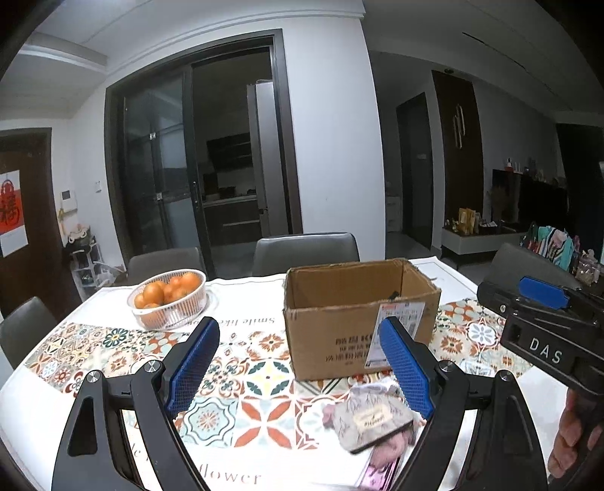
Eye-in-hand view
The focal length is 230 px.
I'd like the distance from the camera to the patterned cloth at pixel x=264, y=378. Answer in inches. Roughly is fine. approx. 15 in
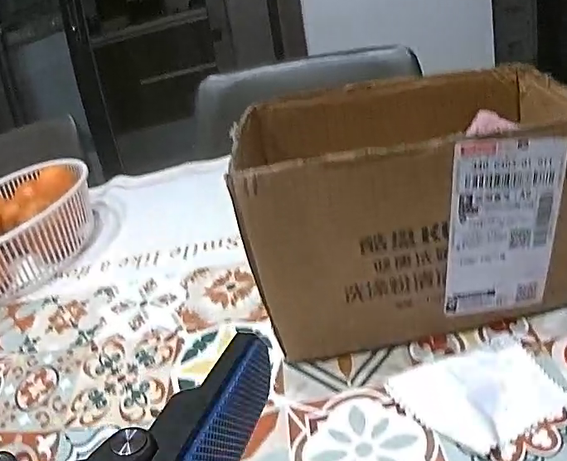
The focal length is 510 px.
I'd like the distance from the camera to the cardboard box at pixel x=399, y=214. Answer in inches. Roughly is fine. approx. 12 in
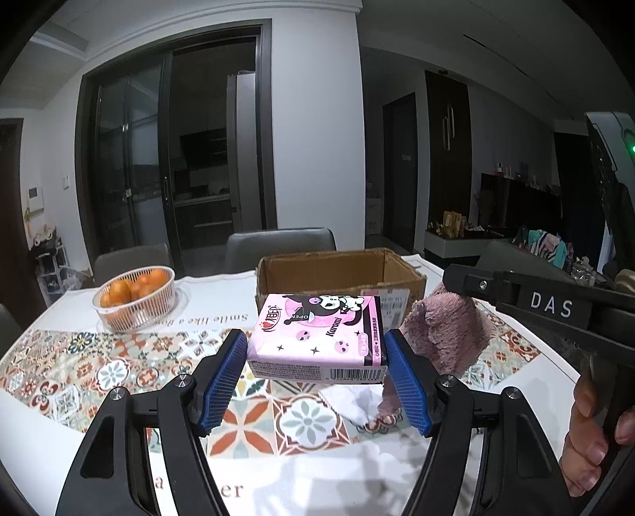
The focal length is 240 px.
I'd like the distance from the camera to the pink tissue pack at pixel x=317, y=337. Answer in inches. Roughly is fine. approx. 5 in
